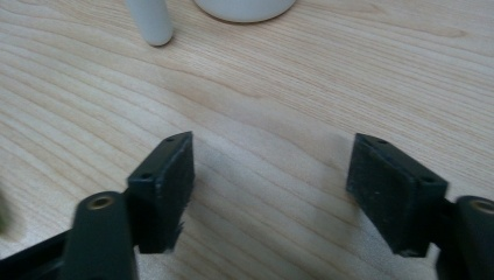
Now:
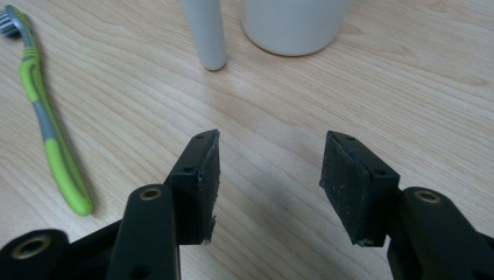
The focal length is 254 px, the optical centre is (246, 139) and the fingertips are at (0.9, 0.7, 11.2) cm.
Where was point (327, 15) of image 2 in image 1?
out of view
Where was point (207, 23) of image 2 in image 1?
out of view
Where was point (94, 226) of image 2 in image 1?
[6, 251]
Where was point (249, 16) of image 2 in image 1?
out of view
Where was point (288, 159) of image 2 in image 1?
[255, 137]
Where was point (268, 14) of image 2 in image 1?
out of view
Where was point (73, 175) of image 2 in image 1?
out of view
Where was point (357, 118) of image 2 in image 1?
[331, 83]
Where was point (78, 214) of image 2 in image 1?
out of view
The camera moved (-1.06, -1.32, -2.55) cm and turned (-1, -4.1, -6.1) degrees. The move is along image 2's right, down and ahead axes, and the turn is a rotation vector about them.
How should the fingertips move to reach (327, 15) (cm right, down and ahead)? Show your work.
Match in image 1: out of view, so can't triangulate
Estimated depth ≈ 14.5 cm
Right of the camera = (x − centre x) × depth ÷ focal length = (327 − 246) × 14.5 ÷ 254 = 4.6 cm
Down from the camera = (y − centre y) × depth ÷ focal length = (15 − 139) × 14.5 ÷ 254 = -7.1 cm
Offset = (right, down, depth) − fingertips = (4.6, -7.1, 14.5) − (0.9, 0.7, 11.2) = (3.7, -7.8, 3.3) cm
Between the fingers? no
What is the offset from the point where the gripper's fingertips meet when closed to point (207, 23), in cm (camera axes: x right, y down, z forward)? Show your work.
Match in image 1: out of view, so can't triangulate
Estimated depth ≈ 13.2 cm
Right of the camera = (x − centre x) × depth ÷ focal length = (207 − 246) × 13.2 ÷ 254 = -2.0 cm
Down from the camera = (y − centre y) × depth ÷ focal length = (23 − 139) × 13.2 ÷ 254 = -6.0 cm
Offset = (right, down, depth) − fingertips = (-2.0, -6.0, 13.2) − (0.9, 0.7, 11.2) = (-2.9, -6.7, 2.0) cm
Between the fingers? no
